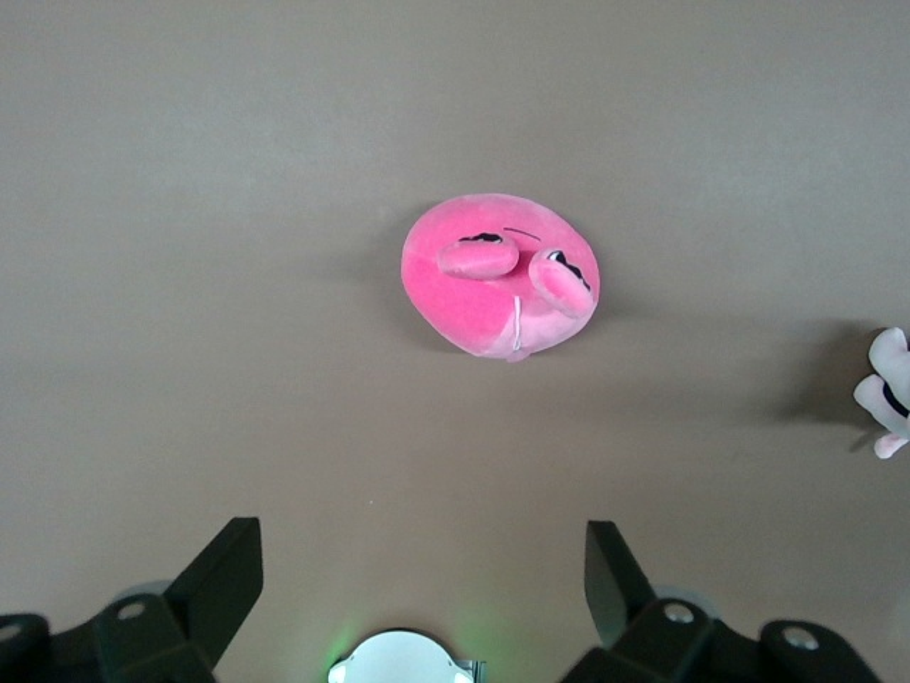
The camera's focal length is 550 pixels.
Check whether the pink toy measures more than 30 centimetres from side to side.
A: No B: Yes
A: No
